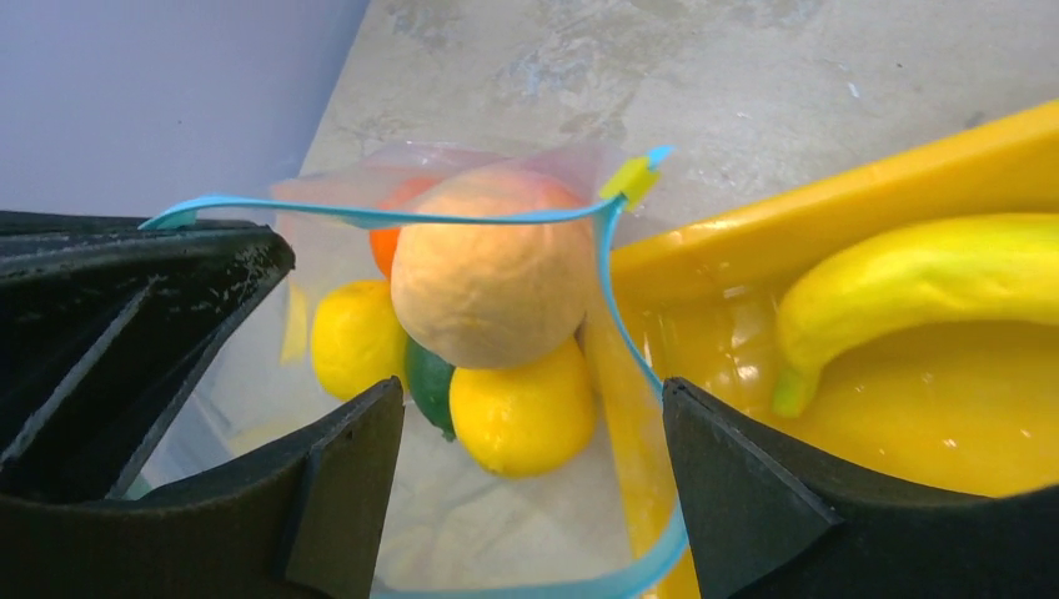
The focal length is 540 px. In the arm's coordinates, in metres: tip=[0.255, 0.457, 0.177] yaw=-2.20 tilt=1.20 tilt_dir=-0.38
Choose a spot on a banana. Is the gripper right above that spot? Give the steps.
Banana: at (960, 268)
Where the gripper would land: (697, 439)
Gap right in the image ~ 0.111 m
Gap up in the image ~ 0.043 m
Image right, in the arm's axes = (cos(yaw), sin(yaw)) = (cos(-2.20), sin(-2.20)) = (-0.589, -0.808)
Image up, in the arm's axes = (-sin(yaw), cos(yaw)) = (0.808, -0.589)
Move = gap right * image right + gap up * image up = 0.111 * (-0.589, -0.808) + 0.043 * (0.808, -0.589) = (-0.031, -0.115) m
Target = tip + move = (0.255, 0.457) + (-0.031, -0.115) = (0.224, 0.342) m
Length of the move = sqrt((-0.031)**2 + (-0.115)**2) = 0.119 m
Lined up (within 0.02 m)? 0.119 >= 0.02, so no
